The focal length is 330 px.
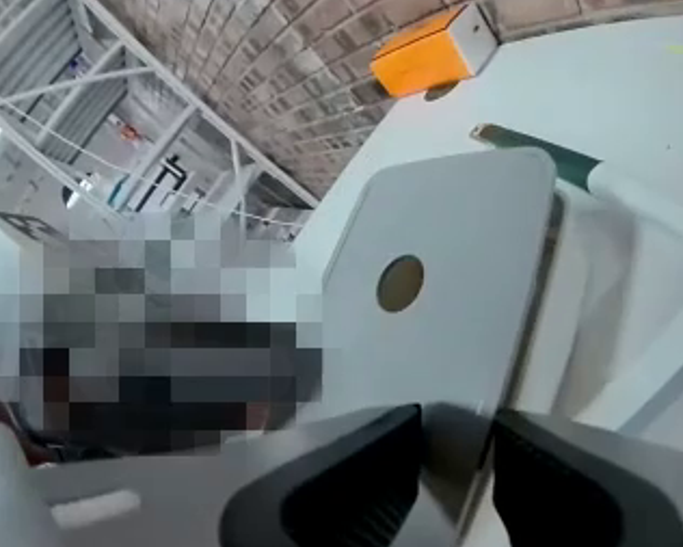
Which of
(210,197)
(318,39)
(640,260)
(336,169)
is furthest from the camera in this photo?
(210,197)

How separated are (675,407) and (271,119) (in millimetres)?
1290

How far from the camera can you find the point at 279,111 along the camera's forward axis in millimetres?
1040

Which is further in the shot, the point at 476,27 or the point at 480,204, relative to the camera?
the point at 476,27

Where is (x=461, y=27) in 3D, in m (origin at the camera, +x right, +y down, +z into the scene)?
(0.124, -0.306, 0.322)

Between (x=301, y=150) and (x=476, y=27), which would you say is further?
(x=301, y=150)

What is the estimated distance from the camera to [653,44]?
167mm

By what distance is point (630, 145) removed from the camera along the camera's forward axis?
159 millimetres

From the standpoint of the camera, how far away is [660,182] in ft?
0.44

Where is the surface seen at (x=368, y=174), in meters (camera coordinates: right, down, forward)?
(0.030, -0.125, 0.407)

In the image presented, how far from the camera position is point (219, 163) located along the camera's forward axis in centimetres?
225.3

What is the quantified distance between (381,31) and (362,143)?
423mm

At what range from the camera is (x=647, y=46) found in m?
0.17

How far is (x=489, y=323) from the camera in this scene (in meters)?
0.09

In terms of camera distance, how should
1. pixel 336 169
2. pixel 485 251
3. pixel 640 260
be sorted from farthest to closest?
pixel 336 169
pixel 640 260
pixel 485 251

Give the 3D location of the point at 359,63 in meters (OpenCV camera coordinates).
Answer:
(0.012, -0.419, 0.600)

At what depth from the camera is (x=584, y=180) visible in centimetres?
15.3

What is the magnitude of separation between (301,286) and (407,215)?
0.853 feet

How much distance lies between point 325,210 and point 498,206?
1.146 feet

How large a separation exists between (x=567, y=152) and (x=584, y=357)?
0.13 metres

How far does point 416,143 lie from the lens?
365mm

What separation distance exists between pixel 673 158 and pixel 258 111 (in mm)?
1247

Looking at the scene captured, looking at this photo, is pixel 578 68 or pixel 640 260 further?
pixel 578 68
